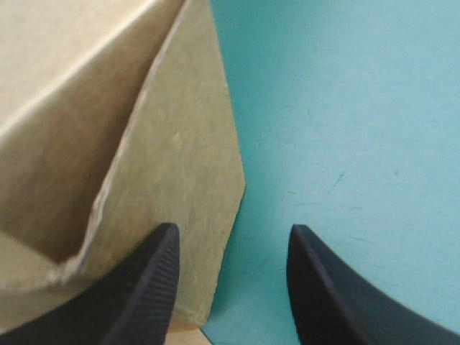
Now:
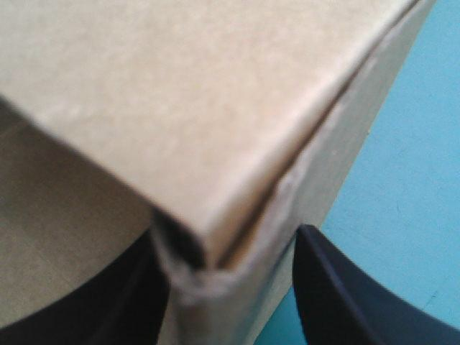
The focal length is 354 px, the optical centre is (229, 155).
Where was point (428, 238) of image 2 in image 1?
[334, 131]
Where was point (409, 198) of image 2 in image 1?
[317, 102]
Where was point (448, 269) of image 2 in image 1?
[351, 151]
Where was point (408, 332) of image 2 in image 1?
on the gripper
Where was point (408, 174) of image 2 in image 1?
[315, 83]
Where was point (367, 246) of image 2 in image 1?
[288, 148]
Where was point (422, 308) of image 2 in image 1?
[334, 185]
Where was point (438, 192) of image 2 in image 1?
[339, 92]
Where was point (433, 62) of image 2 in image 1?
out of view
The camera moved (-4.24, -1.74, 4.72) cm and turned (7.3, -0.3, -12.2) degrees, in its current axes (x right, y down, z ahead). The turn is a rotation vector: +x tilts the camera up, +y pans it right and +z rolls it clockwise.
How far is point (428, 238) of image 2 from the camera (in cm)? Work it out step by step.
Same point in image 1: (334, 131)
Lens distortion: small
Corrected for the turn = (334, 131) rotated by (-7.3, 0.3, 12.2) degrees = (334, 199)
Parallax in x = 334 − 428 = -94 px
Pixels from centre = 334 − 229 = 105 px
Depth = (focal length × move right − pixels from centre × move ahead) / parallax = (354 × (-4.24) − 105 × 4.72) / (-94) = (-1500.96 − 495.6) / (-94) = -1996.56 / (-94) = 21.2 cm
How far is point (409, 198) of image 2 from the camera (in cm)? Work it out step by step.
Same point in image 1: (317, 102)
Lens distortion: small
Corrected for the turn = (317, 102) rotated by (-7.3, 0.3, 12.2) degrees = (323, 167)
Parallax in x = 323 − 409 = -86 px
Pixels from centre = 323 − 229 = 94 px
Depth = (focal length × move right − pixels from centre × move ahead) / parallax = (354 × (-4.24) − 94 × 4.72) / (-86) = (-1500.96 − 443.68) / (-86) = -1944.64 / (-86) = 22.6 cm
